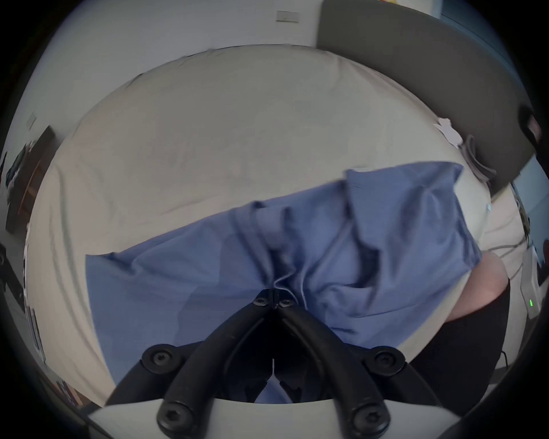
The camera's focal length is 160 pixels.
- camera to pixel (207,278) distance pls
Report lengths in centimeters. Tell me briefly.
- Measured from the camera, pixel (207,278) is 16 cm away.
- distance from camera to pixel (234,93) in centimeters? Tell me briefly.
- The range from the camera to pixel (234,93) is 25 cm.
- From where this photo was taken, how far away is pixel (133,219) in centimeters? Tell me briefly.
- From where the picture was taken, pixel (133,219) is about 14 cm away.
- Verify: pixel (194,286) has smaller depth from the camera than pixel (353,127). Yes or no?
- Yes.
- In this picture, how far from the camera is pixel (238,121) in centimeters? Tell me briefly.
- Seen from the camera, pixel (238,121) lies at a depth of 20 cm.
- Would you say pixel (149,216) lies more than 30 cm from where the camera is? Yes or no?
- No.
